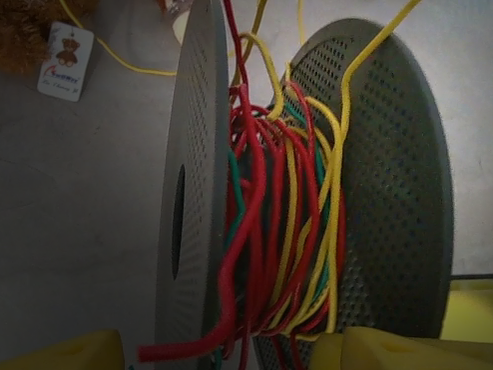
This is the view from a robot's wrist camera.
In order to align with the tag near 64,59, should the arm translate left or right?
Left.
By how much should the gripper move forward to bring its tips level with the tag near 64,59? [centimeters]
24.8 centimetres.
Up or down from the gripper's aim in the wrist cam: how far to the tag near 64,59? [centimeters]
3.9 centimetres up.
